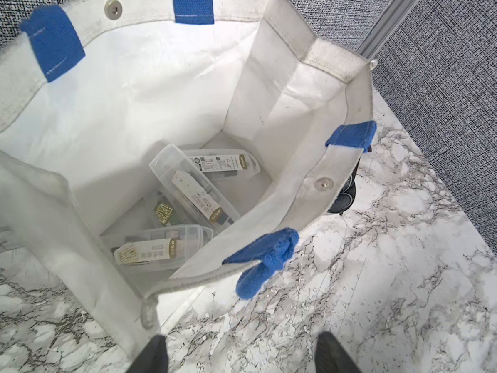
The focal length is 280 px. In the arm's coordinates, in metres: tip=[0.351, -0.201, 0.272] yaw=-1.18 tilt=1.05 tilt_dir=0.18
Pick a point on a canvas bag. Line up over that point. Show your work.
Canvas bag: at (131, 77)
Spot straight below the gripper: (156, 360)
Gap right in the picture ~ -0.073 m
Gap up in the picture ~ 0.228 m
Picture right, in the arm's axes = (cos(yaw), sin(yaw)) = (cos(-1.18), sin(-1.18)) = (0.381, -0.925)
Picture up, in the arm's axes = (-sin(yaw), cos(yaw)) = (0.925, 0.381)
Move = gap right * picture right + gap up * picture up = -0.073 * (0.381, -0.925) + 0.228 * (0.925, 0.381) = (0.183, 0.154) m
Target = tip + move = (0.351, -0.201) + (0.183, 0.154) = (0.534, -0.047) m
Length of the move = sqrt(0.183**2 + 0.154**2) = 0.239 m
Lined up already (within 0.02 m)? 0.239 >= 0.02, so no
